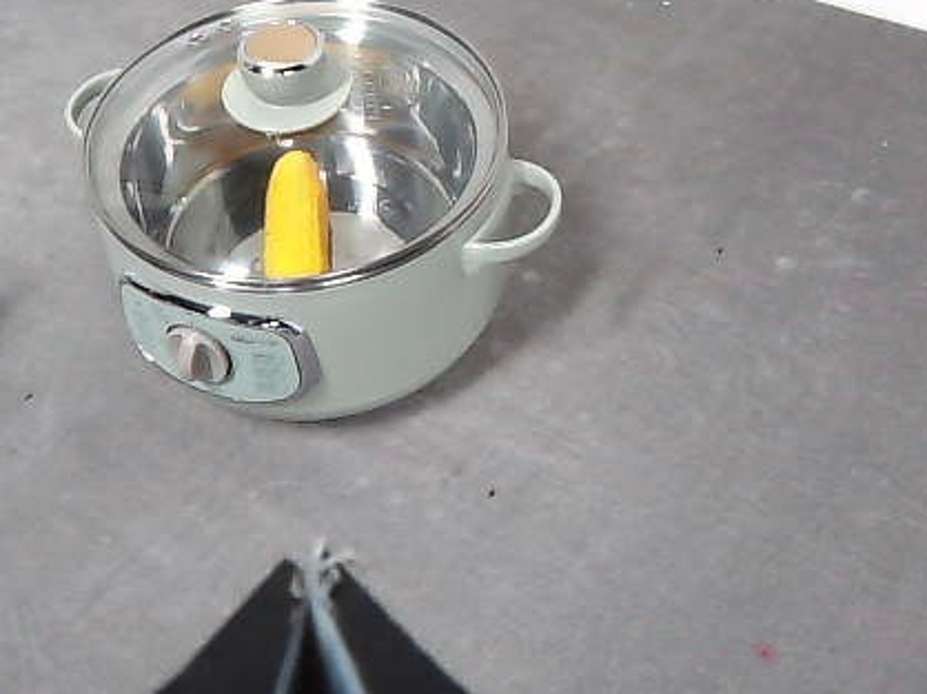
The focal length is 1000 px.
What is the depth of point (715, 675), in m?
0.497
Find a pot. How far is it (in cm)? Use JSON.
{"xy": [324, 315], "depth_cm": 50.6}
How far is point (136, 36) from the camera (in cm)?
84.6
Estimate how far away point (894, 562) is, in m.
0.521
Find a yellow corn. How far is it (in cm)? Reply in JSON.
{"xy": [296, 216], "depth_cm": 59.9}
